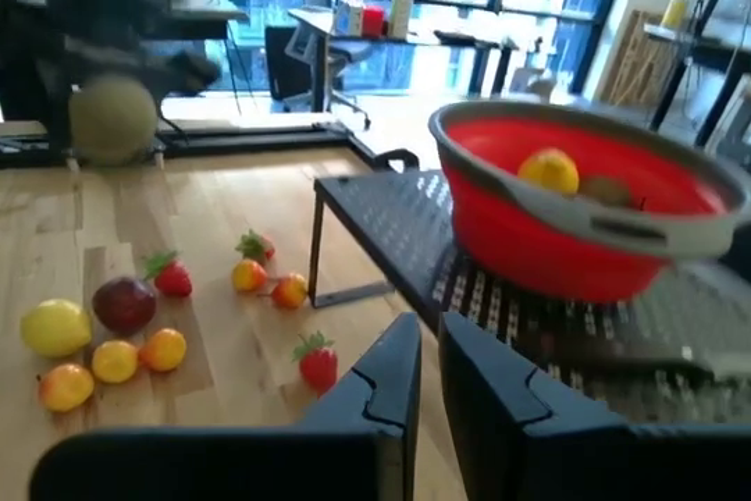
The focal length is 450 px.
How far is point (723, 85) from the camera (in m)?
2.678
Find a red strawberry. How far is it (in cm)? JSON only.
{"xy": [166, 269], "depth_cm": 42.4}
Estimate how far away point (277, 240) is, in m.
0.535
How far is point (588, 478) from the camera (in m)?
0.042
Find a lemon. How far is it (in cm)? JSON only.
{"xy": [548, 171], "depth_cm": 30.1}
